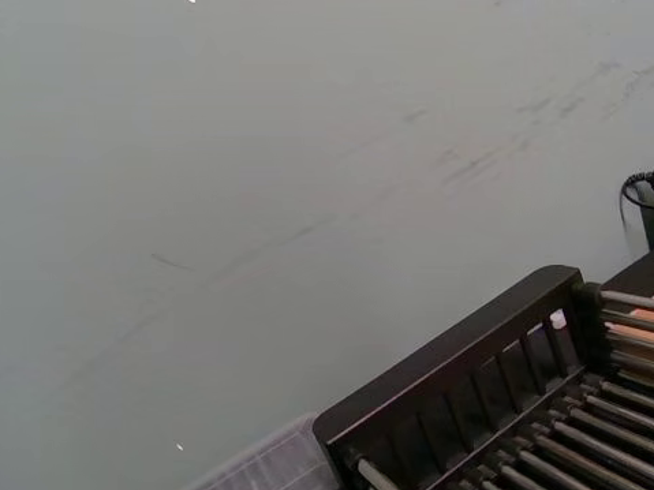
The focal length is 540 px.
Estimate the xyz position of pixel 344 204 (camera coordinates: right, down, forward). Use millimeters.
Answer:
(15, -34, 453)

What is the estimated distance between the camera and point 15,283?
39.3cm

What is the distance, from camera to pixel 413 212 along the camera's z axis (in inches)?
18.97

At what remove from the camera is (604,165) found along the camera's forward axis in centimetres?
55.9

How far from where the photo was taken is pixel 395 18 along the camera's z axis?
0.411 meters

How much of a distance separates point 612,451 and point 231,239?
0.998 ft

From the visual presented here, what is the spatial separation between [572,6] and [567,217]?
0.205 metres

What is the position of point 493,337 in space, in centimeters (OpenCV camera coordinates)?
(11.6, 6.5, 37.9)

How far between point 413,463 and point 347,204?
20.6 cm

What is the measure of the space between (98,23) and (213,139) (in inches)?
4.16

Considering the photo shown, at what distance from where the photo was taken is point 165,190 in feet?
1.317

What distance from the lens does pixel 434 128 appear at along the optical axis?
0.463 meters

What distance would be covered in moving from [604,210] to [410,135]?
0.265m

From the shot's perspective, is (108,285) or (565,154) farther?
(565,154)

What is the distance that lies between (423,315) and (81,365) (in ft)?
0.997

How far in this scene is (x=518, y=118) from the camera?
493mm

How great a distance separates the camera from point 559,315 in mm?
408

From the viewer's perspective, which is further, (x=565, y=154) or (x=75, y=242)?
(x=565, y=154)

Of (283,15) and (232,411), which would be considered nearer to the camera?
(283,15)

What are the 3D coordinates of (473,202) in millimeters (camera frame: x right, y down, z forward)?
(136, -40, 503)

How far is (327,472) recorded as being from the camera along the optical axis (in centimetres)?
39.3
